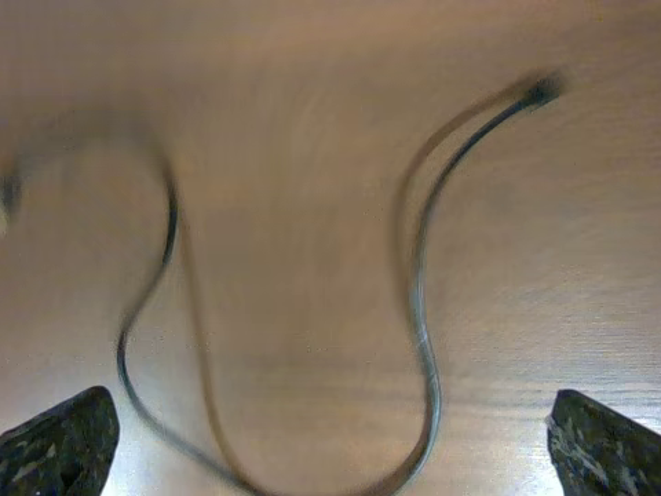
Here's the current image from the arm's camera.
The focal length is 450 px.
* **the spot at (254, 265)-the spot at (106, 431) closer to camera:** the spot at (106, 431)
* **which nearer the spot at (657, 261) vs the spot at (127, 385):** the spot at (657, 261)
* **measured distance the spot at (161, 455) to the spot at (479, 31):** 0.401 m
